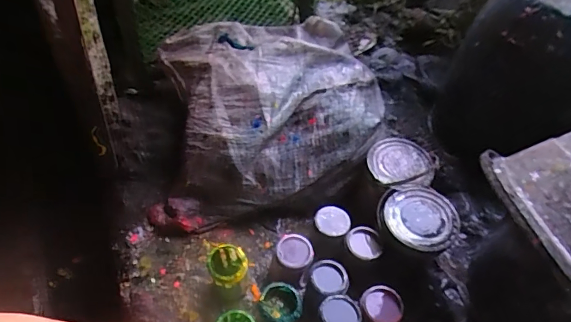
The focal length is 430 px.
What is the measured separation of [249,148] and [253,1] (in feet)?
2.51

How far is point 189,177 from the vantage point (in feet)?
4.08

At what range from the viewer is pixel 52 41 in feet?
3.45

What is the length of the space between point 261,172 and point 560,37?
2.670 ft

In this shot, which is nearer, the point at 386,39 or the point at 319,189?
the point at 319,189

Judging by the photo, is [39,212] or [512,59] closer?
[512,59]

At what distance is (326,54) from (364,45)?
0.59 meters

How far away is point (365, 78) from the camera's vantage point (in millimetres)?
1389

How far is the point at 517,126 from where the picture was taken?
136.3cm

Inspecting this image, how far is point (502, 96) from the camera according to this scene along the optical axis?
130.5 cm

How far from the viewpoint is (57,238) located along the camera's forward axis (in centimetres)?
139.6

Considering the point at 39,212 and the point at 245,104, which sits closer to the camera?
the point at 245,104

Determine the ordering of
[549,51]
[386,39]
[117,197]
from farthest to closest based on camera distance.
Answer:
1. [386,39]
2. [117,197]
3. [549,51]

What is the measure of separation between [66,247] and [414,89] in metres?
1.39

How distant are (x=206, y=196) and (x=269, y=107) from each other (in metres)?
0.32

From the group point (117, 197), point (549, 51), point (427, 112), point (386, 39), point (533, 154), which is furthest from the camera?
point (386, 39)

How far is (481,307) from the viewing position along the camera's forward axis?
1.00 meters

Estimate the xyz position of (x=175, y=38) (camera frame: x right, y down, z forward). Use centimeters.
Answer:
(-35.0, -38.6, 135.3)

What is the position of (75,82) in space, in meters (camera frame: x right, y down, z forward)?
(-0.562, -0.209, 1.121)

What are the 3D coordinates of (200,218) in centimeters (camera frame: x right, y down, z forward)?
(-25.1, 16.9, 124.1)

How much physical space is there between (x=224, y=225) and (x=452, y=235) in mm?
616

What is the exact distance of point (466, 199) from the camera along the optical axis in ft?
4.40

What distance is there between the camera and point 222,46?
137.8 centimetres
